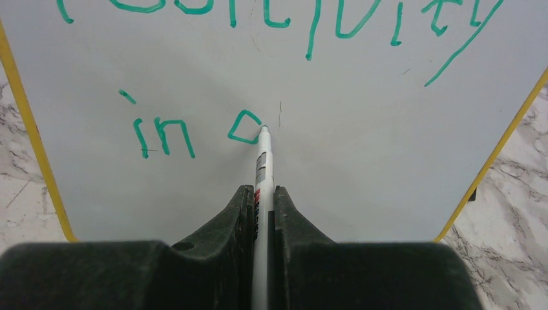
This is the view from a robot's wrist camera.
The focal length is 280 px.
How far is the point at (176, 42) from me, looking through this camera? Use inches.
It's 6.2 in away.
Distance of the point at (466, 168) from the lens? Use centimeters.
I'd estimate 24.0 cm.
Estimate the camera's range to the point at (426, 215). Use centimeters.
26.5 cm from the camera.
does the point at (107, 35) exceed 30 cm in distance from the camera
no
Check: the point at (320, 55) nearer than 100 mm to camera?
no
